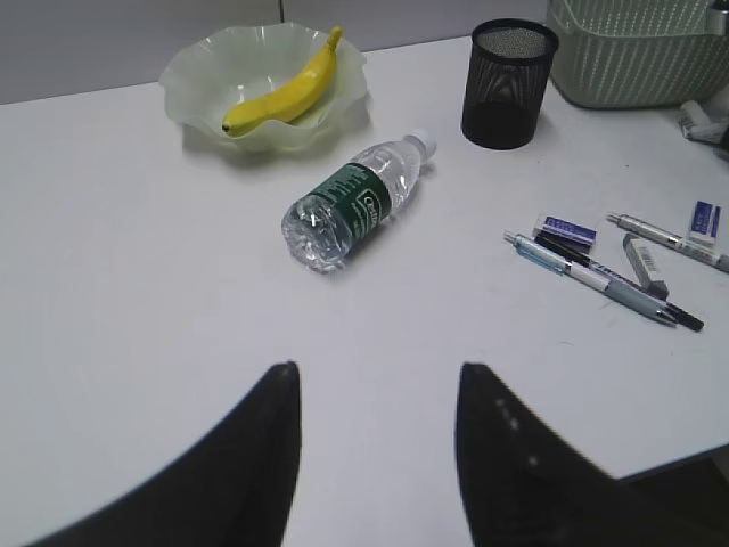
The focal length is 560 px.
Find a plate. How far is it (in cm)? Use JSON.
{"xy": [188, 84], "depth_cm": 60.3}
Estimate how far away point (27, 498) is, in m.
0.35
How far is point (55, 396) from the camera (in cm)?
39.5
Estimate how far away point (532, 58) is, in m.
0.51
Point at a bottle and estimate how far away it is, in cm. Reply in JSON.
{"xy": [353, 205], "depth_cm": 44.9}
